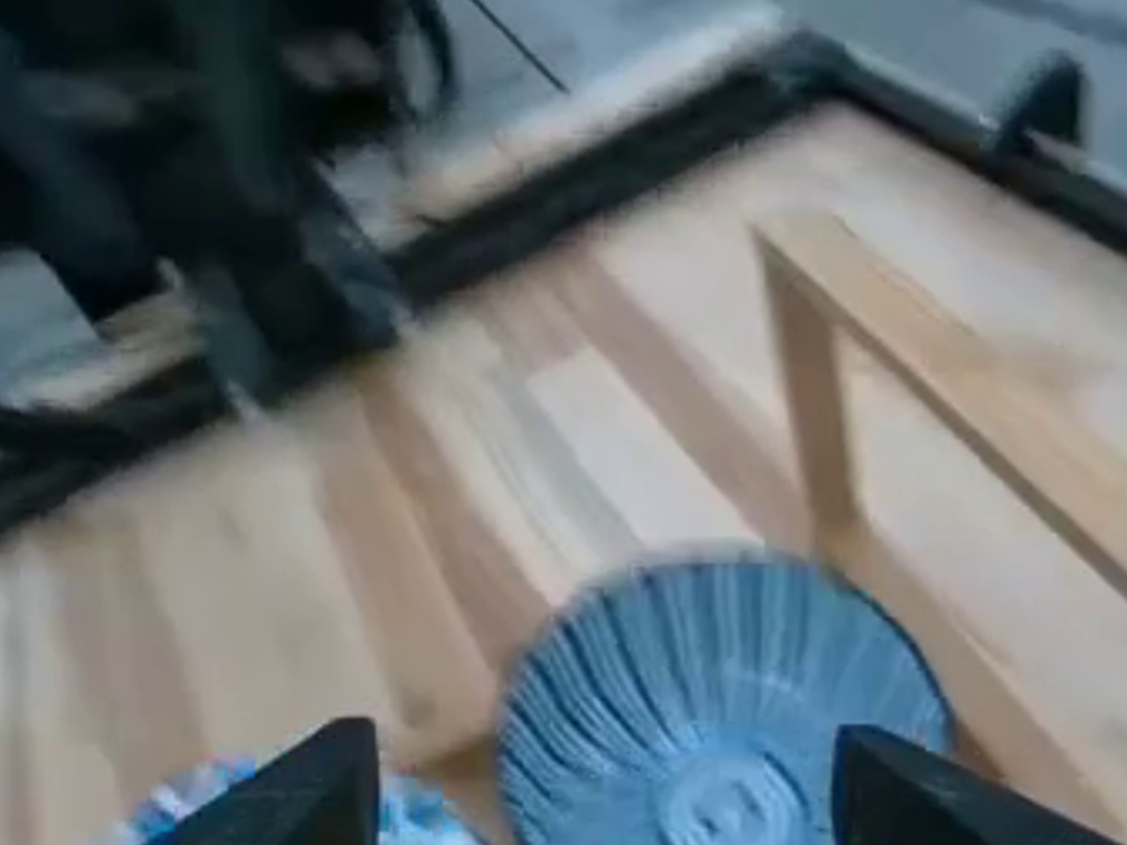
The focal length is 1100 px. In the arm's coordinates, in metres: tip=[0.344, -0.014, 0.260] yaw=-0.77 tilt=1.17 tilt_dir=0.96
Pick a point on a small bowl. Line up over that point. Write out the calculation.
Small bowl: at (726, 779)
Where the gripper would land: below the image
Error right in the image ≈ -0.016 m
Error up in the image ≈ 0.136 m
Image right, in the arm's axes = (cos(yaw), sin(yaw)) = (cos(-0.77), sin(-0.77)) = (0.718, -0.696)
Image up, in the arm's axes = (-sin(yaw), cos(yaw)) = (0.696, 0.718)
Move = error right × image right + error up × image up = -0.016 × (0.718, -0.696) + 0.136 × (0.696, 0.718) = (0.083, 0.109) m
Goal = tip + move = (0.344, -0.014) + (0.083, 0.109) = (0.427, 0.095) m
Distance to move = √(0.083² + 0.109²) = 0.137 m
Lined up already (within 0.02 m)? 0.137 ≥ 0.02, so no
